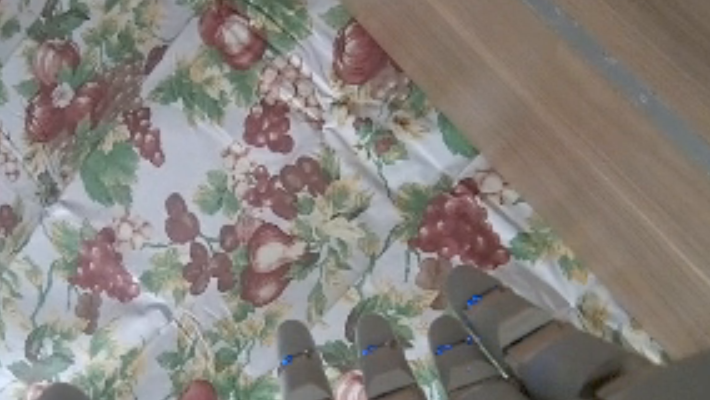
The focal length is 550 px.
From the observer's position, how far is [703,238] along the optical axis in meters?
0.343

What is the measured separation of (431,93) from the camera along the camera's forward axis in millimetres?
582

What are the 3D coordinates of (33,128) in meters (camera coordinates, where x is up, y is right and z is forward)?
(0.088, -0.422, 0.698)

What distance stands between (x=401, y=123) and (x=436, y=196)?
0.085 metres

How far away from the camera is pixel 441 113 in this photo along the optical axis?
0.606m

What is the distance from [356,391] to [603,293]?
0.759 feet

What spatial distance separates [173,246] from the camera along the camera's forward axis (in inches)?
25.10

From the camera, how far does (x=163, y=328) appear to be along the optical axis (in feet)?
2.015

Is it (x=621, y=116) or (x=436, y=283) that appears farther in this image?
(x=436, y=283)

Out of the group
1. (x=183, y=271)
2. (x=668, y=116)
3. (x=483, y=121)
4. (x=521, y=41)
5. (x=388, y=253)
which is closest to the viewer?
(x=668, y=116)

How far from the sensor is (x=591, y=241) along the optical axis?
18.98 inches

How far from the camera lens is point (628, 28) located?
28.3cm

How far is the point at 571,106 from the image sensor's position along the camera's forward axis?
1.212 ft

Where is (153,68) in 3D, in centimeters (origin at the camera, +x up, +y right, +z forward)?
(14.1, -24.2, 67.0)

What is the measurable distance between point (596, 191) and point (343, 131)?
28.3cm

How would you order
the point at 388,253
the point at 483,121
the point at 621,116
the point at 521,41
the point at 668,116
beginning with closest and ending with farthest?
the point at 668,116, the point at 621,116, the point at 521,41, the point at 483,121, the point at 388,253

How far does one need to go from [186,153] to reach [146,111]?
0.067 metres

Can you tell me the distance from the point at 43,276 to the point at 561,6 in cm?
59.9

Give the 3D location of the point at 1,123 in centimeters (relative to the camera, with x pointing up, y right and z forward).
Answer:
(9.6, -47.0, 70.0)

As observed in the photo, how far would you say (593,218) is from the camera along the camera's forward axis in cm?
44.8

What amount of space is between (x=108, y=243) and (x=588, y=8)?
0.540 metres

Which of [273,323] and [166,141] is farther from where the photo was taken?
[166,141]

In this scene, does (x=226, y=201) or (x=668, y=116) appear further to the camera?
(x=226, y=201)
